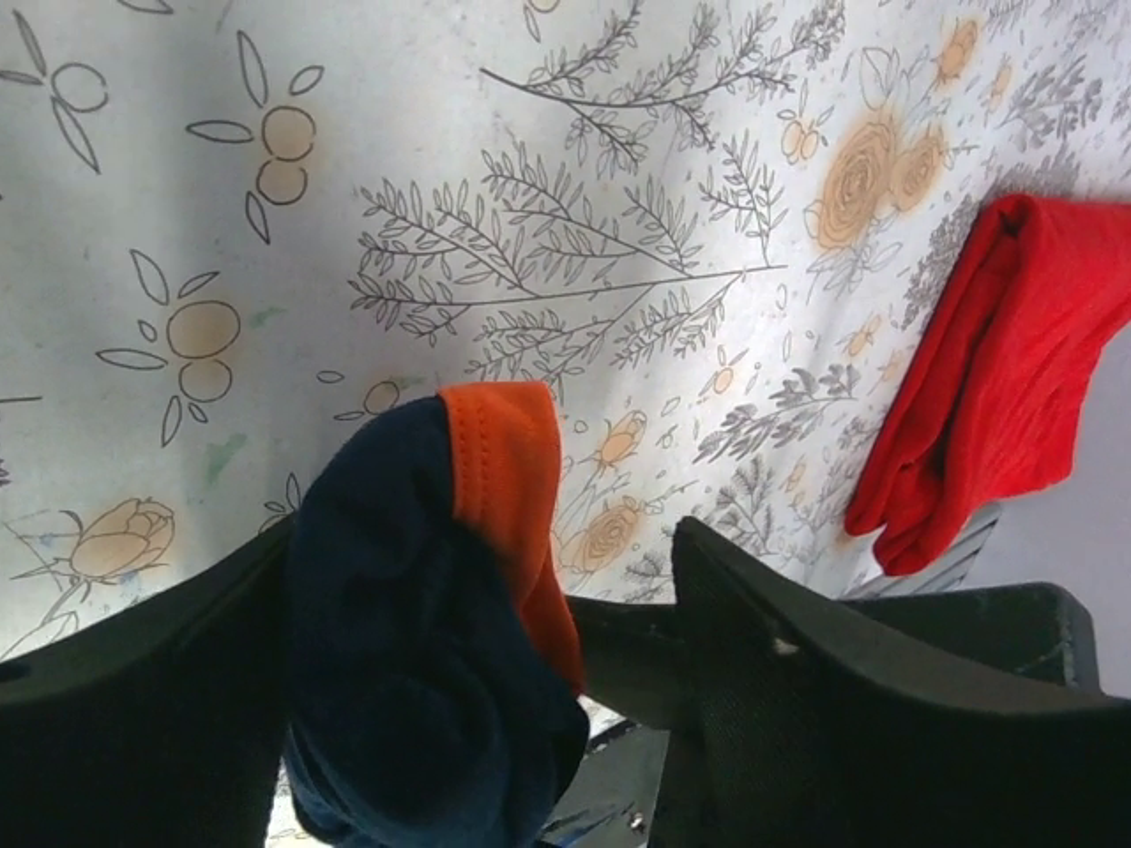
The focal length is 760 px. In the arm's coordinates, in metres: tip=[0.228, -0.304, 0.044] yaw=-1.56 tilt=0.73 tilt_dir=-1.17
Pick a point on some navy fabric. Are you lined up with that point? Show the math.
Navy fabric: at (440, 723)
Going straight down, the gripper lands at: (393, 439)
Offset right in the picture: about -0.032 m (measured in the arm's xy plane; from this camera angle, the point appears right of the landing spot)
Offset up in the picture: about -0.004 m
Picture right, in the arm's axes = (cos(yaw), sin(yaw)) = (cos(-1.56), sin(-1.56)) = (0.011, -1.000)
Picture up, in the arm's axes = (-sin(yaw), cos(yaw)) = (1.000, 0.011)
Move = offset right * picture right + offset up * picture up = -0.032 * (0.011, -1.000) + (-0.004) * (1.000, 0.011) = (-0.004, 0.032) m
New position = tip + move = (0.228, -0.304) + (-0.004, 0.032) = (0.224, -0.272) m
Distance to move = sqrt((-0.004)^2 + 0.032^2) = 0.032 m
Lined up (within 0.02 m)? 0.032 >= 0.02, so no
